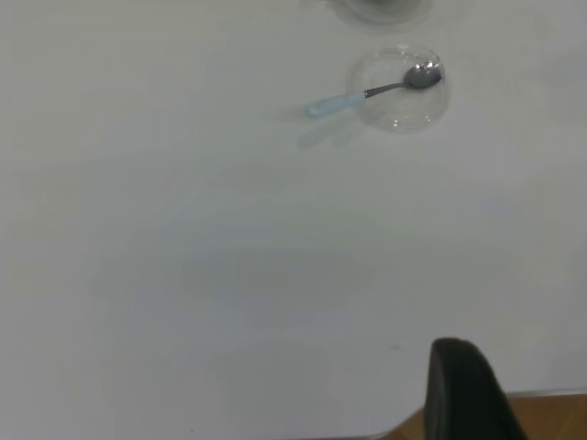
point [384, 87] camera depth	0.56 meters
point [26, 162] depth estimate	0.53 meters
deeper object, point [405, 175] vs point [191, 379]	Point [405, 175]
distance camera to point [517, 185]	0.53 meters
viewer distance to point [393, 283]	0.49 meters
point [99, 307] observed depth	0.47 meters
